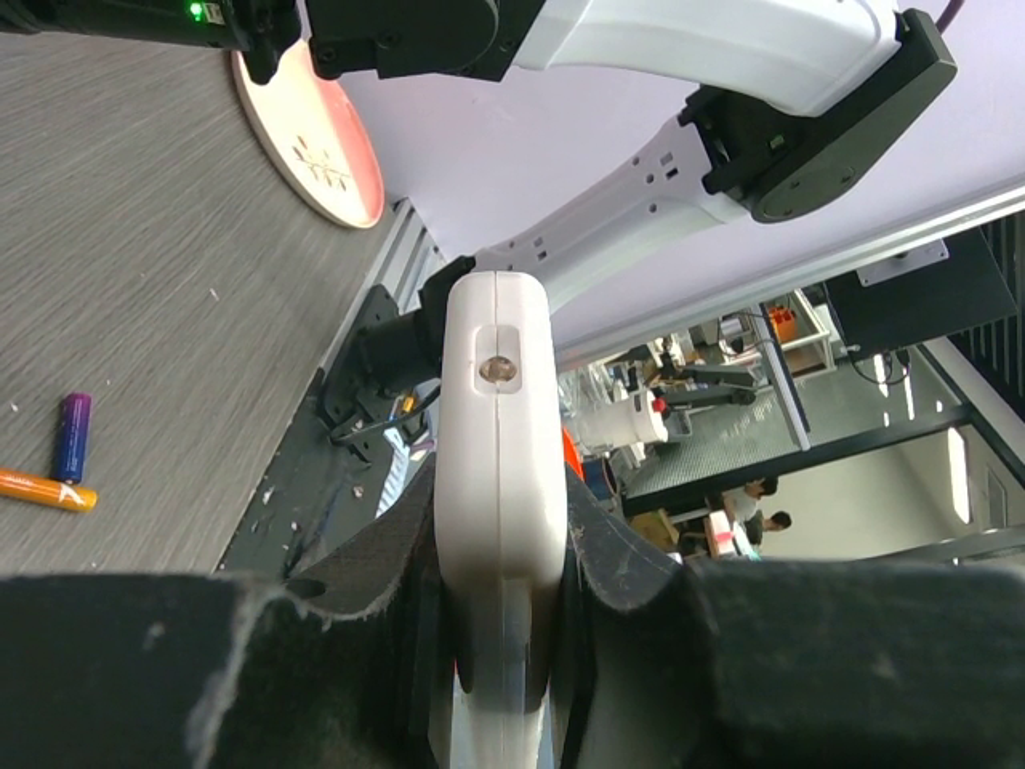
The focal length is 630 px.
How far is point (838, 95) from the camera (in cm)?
29.4
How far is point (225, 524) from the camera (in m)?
0.361
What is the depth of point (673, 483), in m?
4.632
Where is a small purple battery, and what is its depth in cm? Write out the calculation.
Location: (69, 471)
Edges: (68, 483), (77, 393)
Size in the image = √((77 - 68)² + (483 - 393)²) = 90 px
Actual size ≈ 4.3 cm
Depth = focal length × actual size / size in the image = 630 × 4.3 / 90 = 30.1 cm
